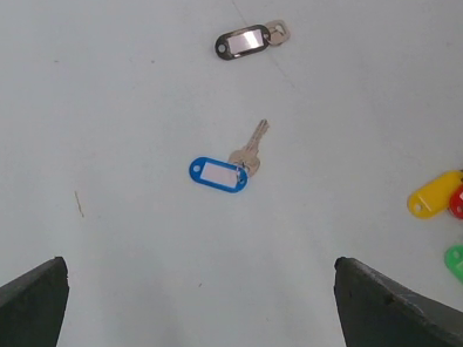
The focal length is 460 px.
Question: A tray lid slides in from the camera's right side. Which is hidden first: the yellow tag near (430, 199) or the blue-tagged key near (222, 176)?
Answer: the yellow tag

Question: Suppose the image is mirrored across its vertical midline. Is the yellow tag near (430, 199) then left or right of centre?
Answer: left

